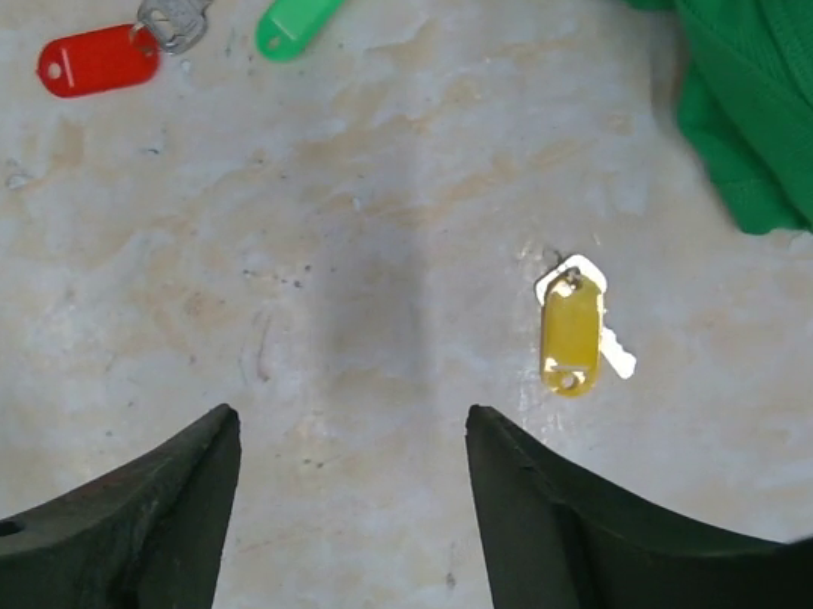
If you packed items into a bag while scanning the picture left to right, would the red-tagged key @ [111, 58] go in after the yellow-capped key @ [574, 298]?
no
To tow the yellow-capped key @ [574, 298] toward the nearer side edge of the picture, do you pull it left?
no
